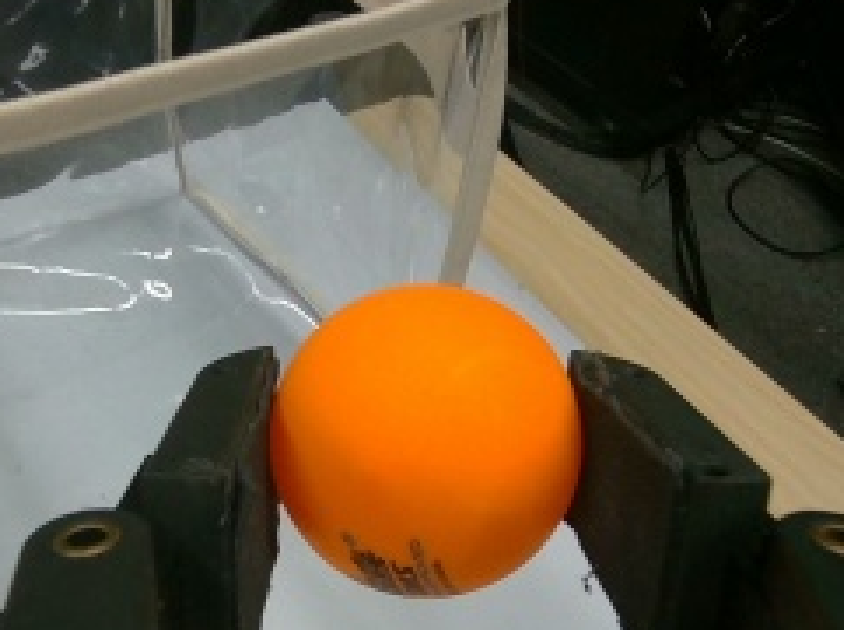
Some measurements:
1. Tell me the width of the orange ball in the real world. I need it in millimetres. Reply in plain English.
I'd estimate 33 mm.
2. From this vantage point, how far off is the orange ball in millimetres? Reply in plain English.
Looks like 71 mm.
